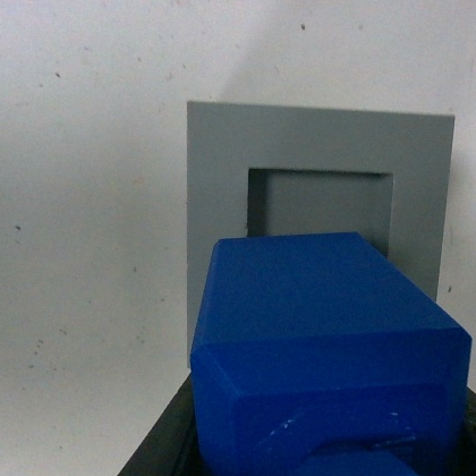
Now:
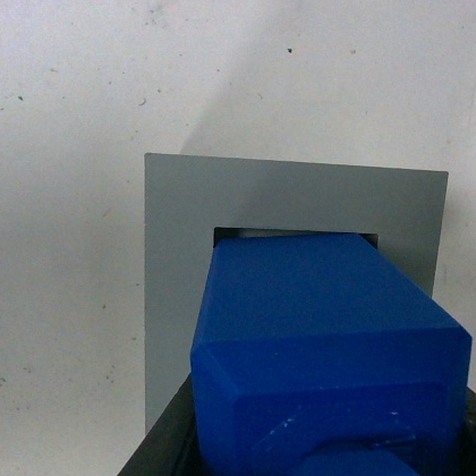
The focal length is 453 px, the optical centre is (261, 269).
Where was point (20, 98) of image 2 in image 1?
[58, 75]
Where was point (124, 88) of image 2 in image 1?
[152, 65]
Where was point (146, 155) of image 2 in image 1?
[187, 106]
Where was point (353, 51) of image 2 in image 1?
[360, 27]
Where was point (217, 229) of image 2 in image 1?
[251, 170]
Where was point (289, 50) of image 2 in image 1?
[302, 27]
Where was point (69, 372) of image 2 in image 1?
[103, 333]
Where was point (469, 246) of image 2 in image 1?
[473, 207]
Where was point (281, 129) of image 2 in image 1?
[297, 100]
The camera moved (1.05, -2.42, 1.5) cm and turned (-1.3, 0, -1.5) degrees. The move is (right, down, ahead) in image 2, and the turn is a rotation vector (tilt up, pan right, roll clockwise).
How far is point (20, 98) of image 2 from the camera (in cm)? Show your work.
Match in image 1: (58, 75)
Lens distortion: small
With the camera's turn undone = (58, 75) rotated by (1.3, 0, 1.5) degrees = (61, 57)
Parallax in x = 61 − 20 = 41 px
Pixels from centre = 61 − 261 = -200 px
Depth = (focal length × move right − pixels from centre × move ahead) ÷ parallax = (453 × 1.05 − (-200) × 1.5) ÷ 41 = (475.65 − (-300)) ÷ 41 = 775.65 ÷ 41 = 18.9 cm
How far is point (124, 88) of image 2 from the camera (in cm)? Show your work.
Match in image 1: (152, 65)
Lens distortion: small
With the camera's turn undone = (152, 65) rotated by (1.3, 0, 1.5) degrees = (156, 50)
Parallax in y = 50 − 88 = -38 px
Pixels from centre = 50 − 269 = -219 px
Depth = (focal length × move down − pixels from centre × move ahead) ÷ parallax = (453 × (-2.42) − (-219) × 1.5) ÷ (-38) = (-1096.26 − (-328.5)) ÷ (-38) = -767.76 ÷ (-38) = 20.2 cm
